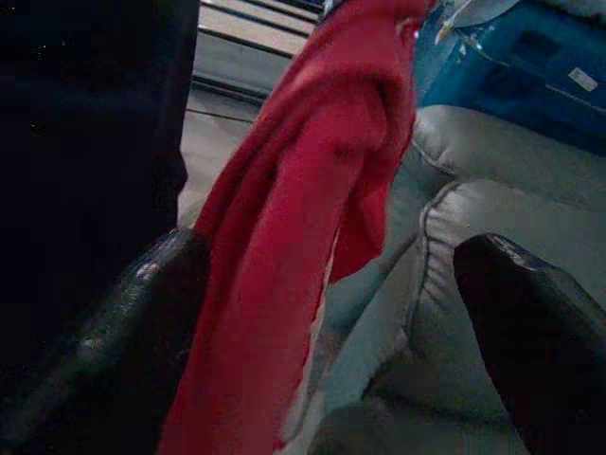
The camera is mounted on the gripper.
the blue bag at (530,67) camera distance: 0.486 meters.
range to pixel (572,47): 0.469 meters.
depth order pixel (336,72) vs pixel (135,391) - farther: Pixel (336,72).
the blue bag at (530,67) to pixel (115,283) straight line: 0.571 meters.
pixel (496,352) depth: 0.081 meters.
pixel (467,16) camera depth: 0.486 meters.
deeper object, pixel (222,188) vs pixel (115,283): Pixel (222,188).
